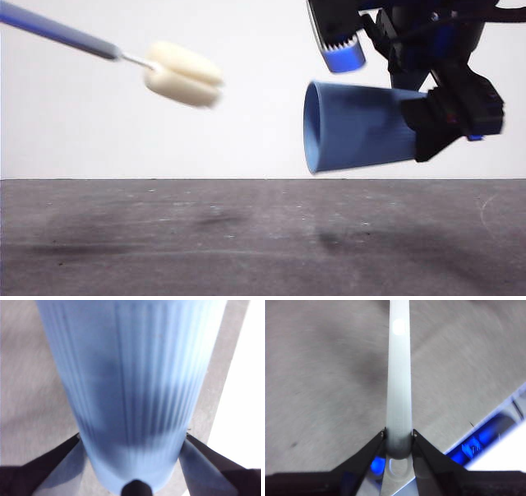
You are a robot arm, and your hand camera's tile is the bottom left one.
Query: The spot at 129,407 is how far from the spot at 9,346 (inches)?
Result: I get 5.3 inches.
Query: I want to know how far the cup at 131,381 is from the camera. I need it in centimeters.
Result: Looks like 6.1 centimeters.
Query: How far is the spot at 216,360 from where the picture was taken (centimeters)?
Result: The spot at 216,360 sits about 51.1 centimeters away.
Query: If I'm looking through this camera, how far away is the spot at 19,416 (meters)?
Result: Approximately 0.176 meters.
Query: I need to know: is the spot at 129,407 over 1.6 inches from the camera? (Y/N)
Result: Y
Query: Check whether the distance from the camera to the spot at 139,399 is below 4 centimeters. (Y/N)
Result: N
